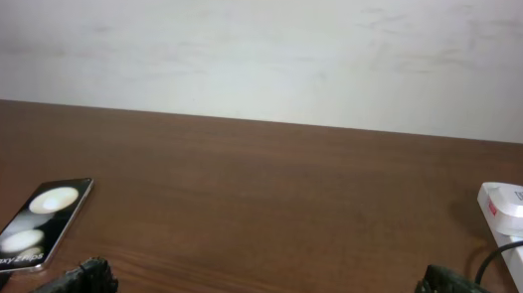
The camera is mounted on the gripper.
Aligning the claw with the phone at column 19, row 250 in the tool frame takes 26.4 centimeters left and 15.6 centimeters down.
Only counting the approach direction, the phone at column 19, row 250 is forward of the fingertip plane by 19.2 centimeters.
